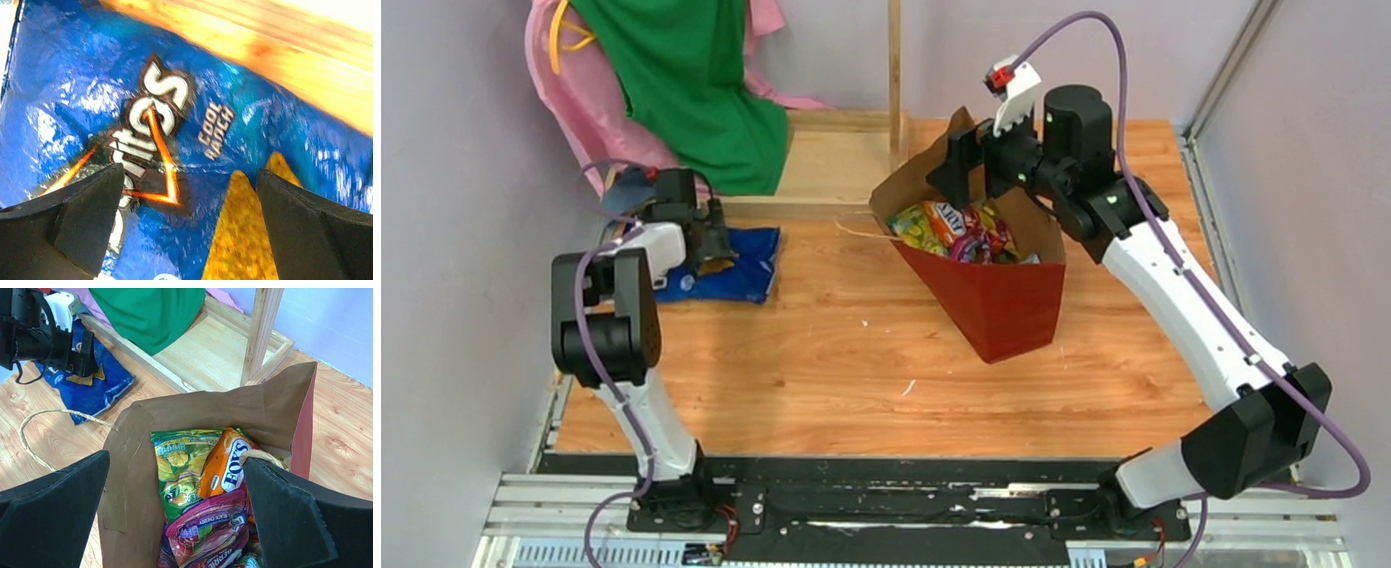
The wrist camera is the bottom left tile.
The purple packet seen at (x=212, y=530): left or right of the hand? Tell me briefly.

From what I can see, right.

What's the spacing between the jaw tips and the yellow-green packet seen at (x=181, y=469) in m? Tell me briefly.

Close to 0.185 m.

